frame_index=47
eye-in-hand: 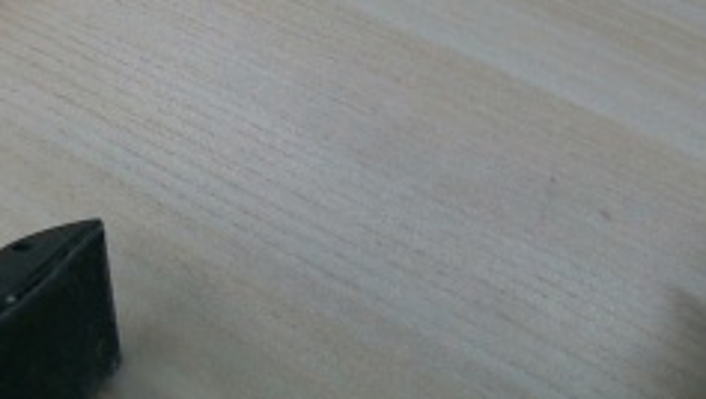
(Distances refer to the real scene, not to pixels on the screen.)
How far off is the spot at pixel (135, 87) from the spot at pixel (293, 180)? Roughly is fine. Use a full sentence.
The estimated distance from the spot at pixel (135, 87) to the spot at pixel (293, 180) is 0.04 metres.

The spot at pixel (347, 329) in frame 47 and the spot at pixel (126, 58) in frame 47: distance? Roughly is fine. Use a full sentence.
Between the spot at pixel (347, 329) in frame 47 and the spot at pixel (126, 58) in frame 47, the distance is 0.07 metres.

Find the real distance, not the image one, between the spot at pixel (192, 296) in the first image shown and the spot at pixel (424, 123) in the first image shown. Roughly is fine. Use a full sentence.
From the spot at pixel (192, 296) in the first image shown to the spot at pixel (424, 123) in the first image shown it is 0.05 metres.

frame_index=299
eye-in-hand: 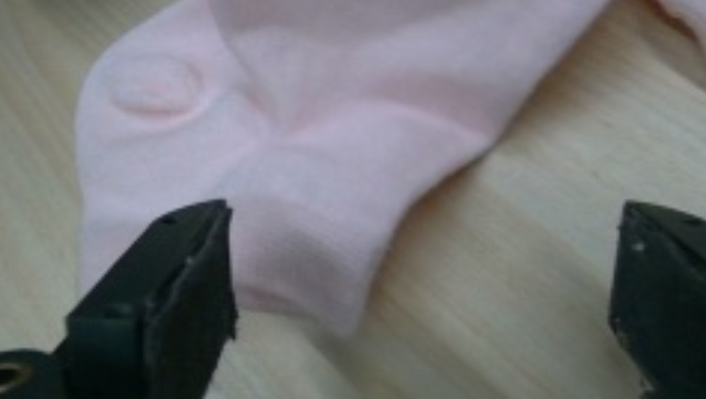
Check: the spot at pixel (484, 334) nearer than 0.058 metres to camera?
no

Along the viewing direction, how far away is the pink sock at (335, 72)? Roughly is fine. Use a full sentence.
From the viewpoint of this photo, the pink sock at (335, 72) is 0.13 metres away.

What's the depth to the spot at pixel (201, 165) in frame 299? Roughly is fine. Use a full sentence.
The spot at pixel (201, 165) in frame 299 lies at roughly 0.14 metres from the camera.

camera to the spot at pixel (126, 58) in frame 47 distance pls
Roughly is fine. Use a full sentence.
From where the picture was taken, the spot at pixel (126, 58) in frame 47 is about 0.13 metres away.

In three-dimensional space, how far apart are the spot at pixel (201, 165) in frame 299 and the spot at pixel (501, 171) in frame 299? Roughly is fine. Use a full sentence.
Measured point to point, the spot at pixel (201, 165) in frame 299 and the spot at pixel (501, 171) in frame 299 are 0.06 metres apart.

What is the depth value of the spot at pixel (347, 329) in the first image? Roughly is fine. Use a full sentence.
The spot at pixel (347, 329) in the first image appears at a camera distance of 0.10 metres.

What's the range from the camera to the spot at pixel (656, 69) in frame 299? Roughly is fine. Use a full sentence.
The photo places the spot at pixel (656, 69) in frame 299 at a depth of 0.13 metres.

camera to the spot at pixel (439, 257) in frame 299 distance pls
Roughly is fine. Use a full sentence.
The depth of the spot at pixel (439, 257) in frame 299 is 0.12 metres.

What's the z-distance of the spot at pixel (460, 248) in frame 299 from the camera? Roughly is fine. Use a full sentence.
Seen from the camera, the spot at pixel (460, 248) in frame 299 lies at a depth of 0.12 metres.

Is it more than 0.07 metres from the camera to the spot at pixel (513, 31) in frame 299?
yes

